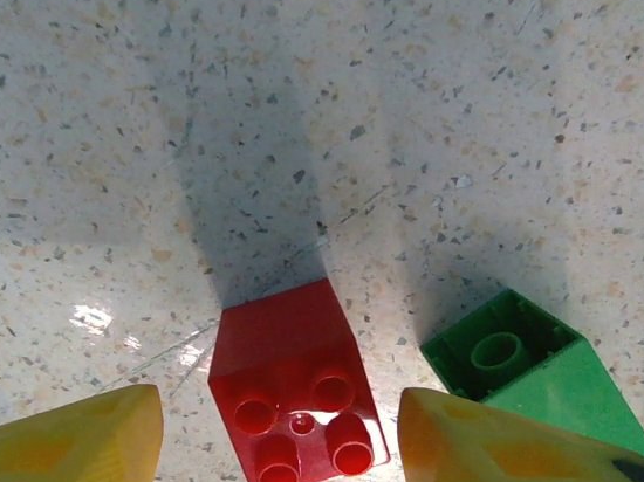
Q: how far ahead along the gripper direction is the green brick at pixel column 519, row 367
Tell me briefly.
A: 16 millimetres ahead.
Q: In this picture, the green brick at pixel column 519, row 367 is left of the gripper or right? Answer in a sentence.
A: The answer is right.
